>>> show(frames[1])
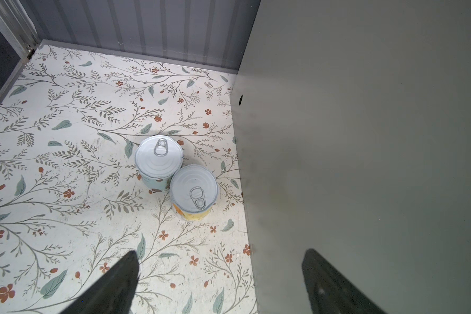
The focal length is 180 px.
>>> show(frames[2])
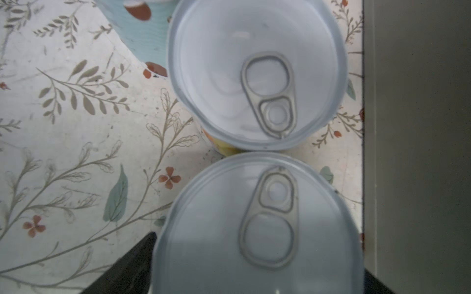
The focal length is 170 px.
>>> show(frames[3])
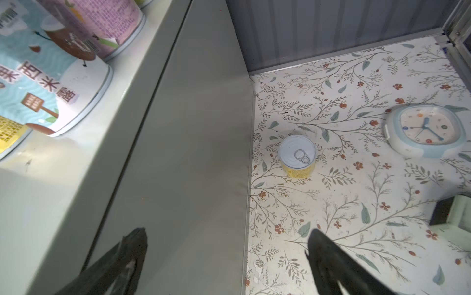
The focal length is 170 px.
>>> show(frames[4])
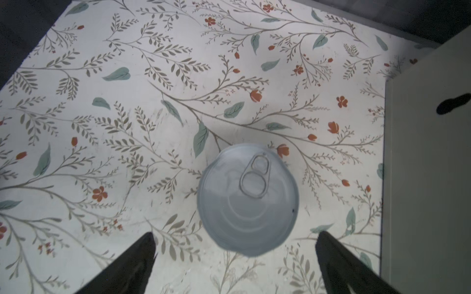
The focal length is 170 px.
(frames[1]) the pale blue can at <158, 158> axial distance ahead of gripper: 19.5 cm
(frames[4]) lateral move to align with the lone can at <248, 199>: right by 1.1 cm
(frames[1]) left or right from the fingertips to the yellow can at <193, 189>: left
